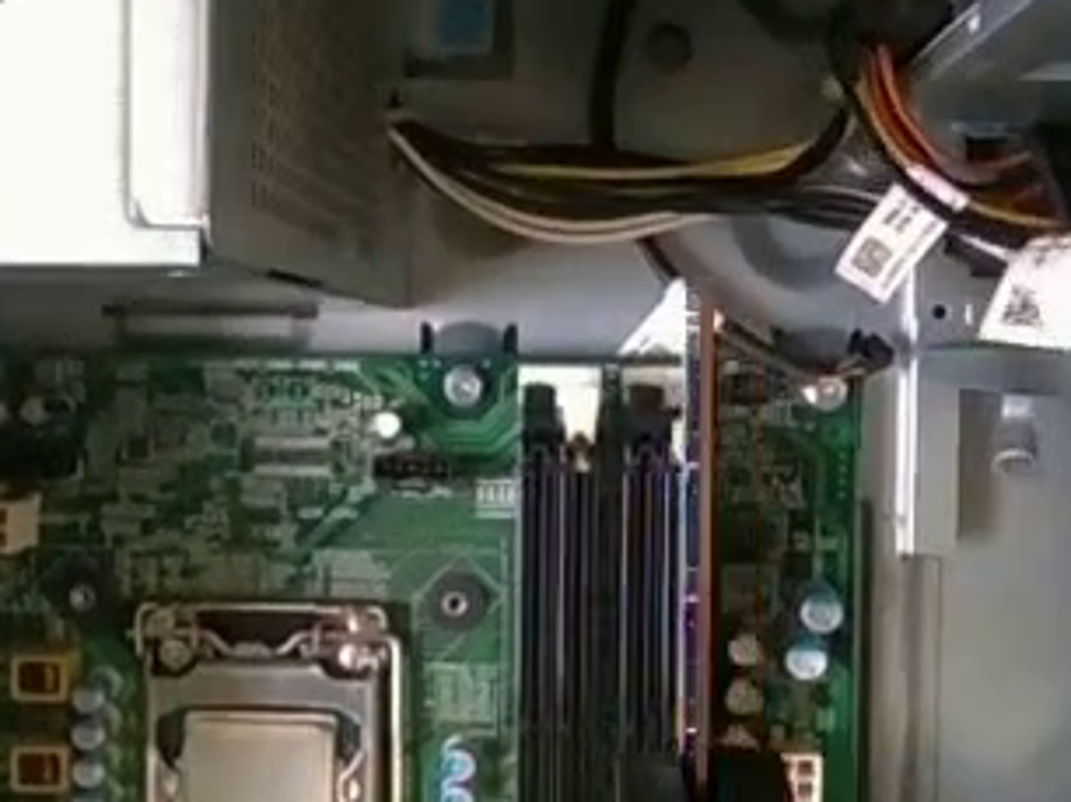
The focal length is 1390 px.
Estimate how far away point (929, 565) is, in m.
0.29
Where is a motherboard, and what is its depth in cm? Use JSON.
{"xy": [103, 660], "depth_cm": 27.6}
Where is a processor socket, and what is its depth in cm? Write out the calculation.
Position in the image: (274, 702)
Opposite edges: (149, 770), (397, 762)
Apparent size = sqrt((397 - 149)**2 + (770 - 762)**2) = 248 px
Physical size ~ 4.9 cm
Depth = focal length * physical size / apparent size = 1390 * 4.9 / 248 = 27.5 cm
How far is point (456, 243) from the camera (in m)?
0.29
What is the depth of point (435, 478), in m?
0.28
